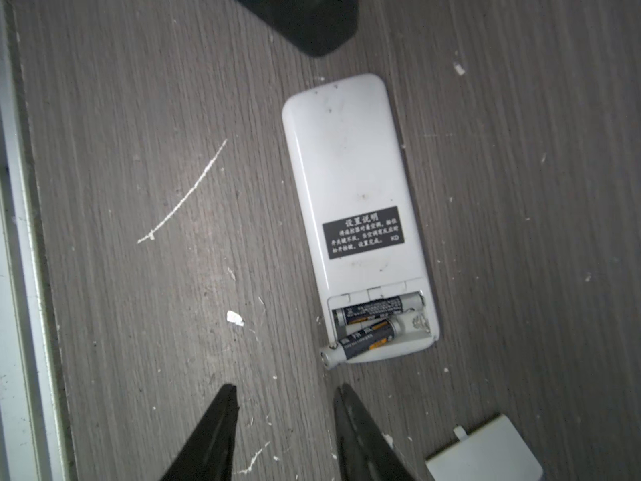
In this picture, how far from the camera is the loose white cover plate near <490, 454>, in inches? Just the number. 5.9
Camera distance of the inner battery near <373, 310>, in inches? Just the number. 5.4
Estimate how far from the lens the outer battery near <365, 335> is. I need it in inches. Just the number. 5.2
Where along the depth axis is the spot at <512, 197>, counting from the camera, in inches? Just the number. 6.1
What distance is the spot at <275, 366> from the camera at, in inches? Just the number. 6.0
